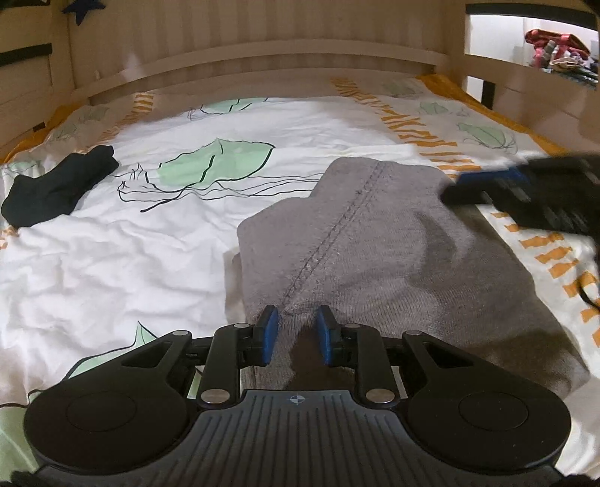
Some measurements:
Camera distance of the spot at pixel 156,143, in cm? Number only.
56.5
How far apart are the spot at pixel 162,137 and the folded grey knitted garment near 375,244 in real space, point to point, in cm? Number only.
62.9
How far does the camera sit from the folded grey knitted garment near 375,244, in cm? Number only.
16.7
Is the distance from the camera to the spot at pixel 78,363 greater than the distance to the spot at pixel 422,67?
no
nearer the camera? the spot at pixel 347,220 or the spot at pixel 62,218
spot at pixel 347,220
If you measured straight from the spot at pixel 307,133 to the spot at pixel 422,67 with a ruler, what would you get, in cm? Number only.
98.8
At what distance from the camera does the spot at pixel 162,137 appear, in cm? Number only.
58.7
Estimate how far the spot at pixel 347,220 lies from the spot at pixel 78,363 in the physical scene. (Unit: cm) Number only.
22.6
